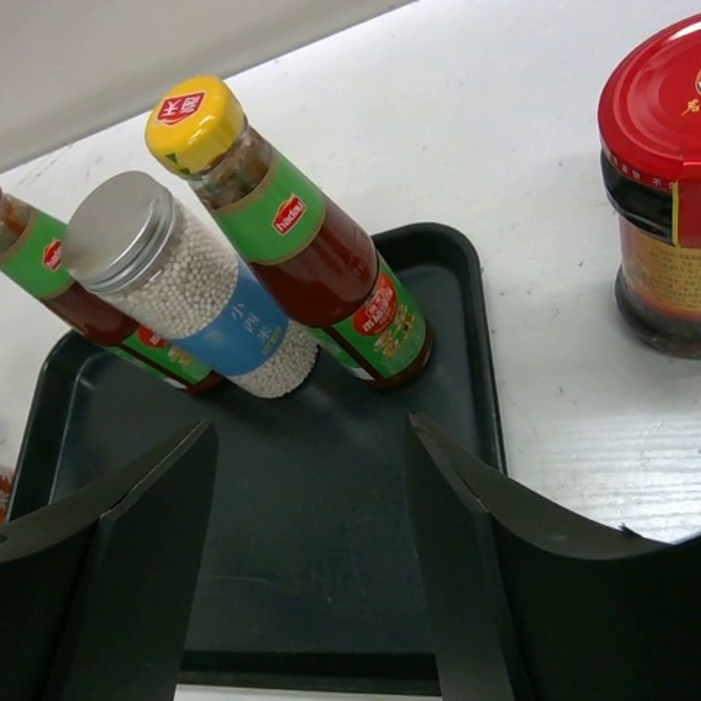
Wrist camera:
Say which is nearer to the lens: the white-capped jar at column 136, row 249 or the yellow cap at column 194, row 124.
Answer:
The yellow cap.
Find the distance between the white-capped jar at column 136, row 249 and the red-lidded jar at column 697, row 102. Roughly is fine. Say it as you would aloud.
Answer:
Eight inches.
